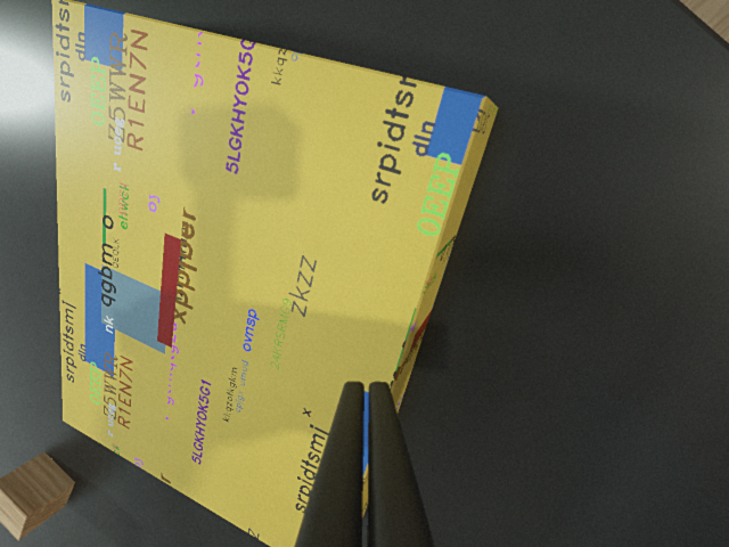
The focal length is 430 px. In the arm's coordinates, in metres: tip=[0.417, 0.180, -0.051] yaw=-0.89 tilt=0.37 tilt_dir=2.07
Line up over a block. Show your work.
Block: at (33, 495)
Going straight down, the gripper lands at: (406, 348)
Offset right in the picture ~ -0.264 m
Offset up in the picture ~ -0.167 m
Picture right, in the arm's axes = (cos(yaw), sin(yaw)) = (cos(-0.89), sin(-0.89)) = (0.629, -0.777)
Picture up, in the arm's axes = (-sin(yaw), cos(yaw)) = (0.777, 0.629)
Move = offset right * picture right + offset up * picture up = -0.264 * (0.629, -0.777) + (-0.167) * (0.777, 0.629) = (-0.296, 0.100) m
Target = tip + move = (0.417, 0.180) + (-0.296, 0.100) = (0.121, 0.280) m
Distance to move = sqrt((-0.296)**2 + 0.100**2) = 0.312 m
Lined up to begin with (within 0.02 m)? 0.312 >= 0.02, so no
